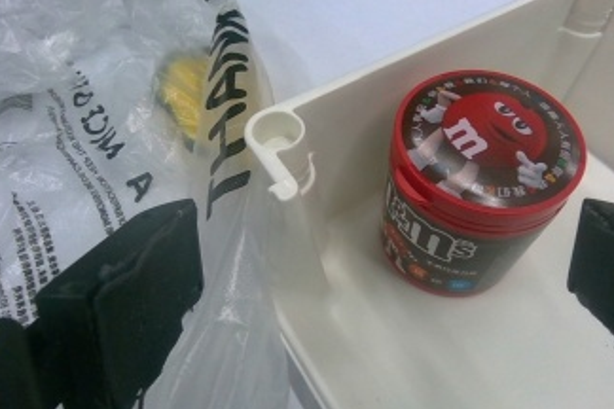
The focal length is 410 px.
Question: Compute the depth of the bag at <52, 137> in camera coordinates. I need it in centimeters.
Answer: 21 centimeters.

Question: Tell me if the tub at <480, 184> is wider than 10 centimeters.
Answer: No.

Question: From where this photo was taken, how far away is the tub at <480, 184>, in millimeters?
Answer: 126 millimeters.

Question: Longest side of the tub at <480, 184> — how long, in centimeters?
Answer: 9 centimeters.

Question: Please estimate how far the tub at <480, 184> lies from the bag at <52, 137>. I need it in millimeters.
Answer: 212 millimeters.

